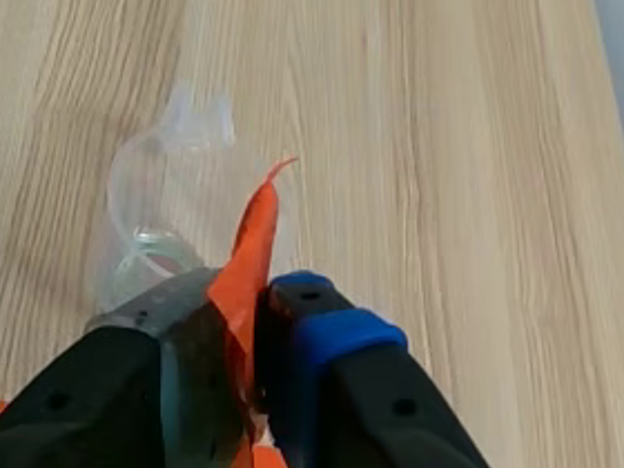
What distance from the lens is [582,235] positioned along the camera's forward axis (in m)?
0.671

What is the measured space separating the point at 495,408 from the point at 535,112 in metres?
0.282

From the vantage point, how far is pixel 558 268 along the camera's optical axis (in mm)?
640

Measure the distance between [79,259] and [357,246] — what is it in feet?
0.596

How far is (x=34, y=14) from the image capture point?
55.0cm

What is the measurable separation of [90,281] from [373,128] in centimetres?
24.9

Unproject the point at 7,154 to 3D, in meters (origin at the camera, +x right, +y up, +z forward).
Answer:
(-0.169, 0.044, 0.493)

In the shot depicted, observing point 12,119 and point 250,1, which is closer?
point 12,119

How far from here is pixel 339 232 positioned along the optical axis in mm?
570

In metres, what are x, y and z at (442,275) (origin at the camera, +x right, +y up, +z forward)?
(0.088, -0.028, 0.589)

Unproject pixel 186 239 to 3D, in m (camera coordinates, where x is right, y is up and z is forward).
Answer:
(-0.073, -0.004, 0.512)

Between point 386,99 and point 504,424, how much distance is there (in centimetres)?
25.4

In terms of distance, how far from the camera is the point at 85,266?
0.477m

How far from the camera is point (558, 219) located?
2.193 ft

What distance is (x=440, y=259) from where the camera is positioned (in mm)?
596

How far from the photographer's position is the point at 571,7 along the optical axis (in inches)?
32.71

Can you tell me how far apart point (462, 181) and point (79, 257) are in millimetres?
294

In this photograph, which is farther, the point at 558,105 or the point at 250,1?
the point at 558,105

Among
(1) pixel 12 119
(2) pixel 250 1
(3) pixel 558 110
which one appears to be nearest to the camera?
(1) pixel 12 119

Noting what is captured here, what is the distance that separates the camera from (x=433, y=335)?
56.0 cm

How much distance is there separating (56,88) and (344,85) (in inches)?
8.24

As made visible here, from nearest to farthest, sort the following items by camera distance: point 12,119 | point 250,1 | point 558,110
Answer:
point 12,119, point 250,1, point 558,110

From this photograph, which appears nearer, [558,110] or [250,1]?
[250,1]
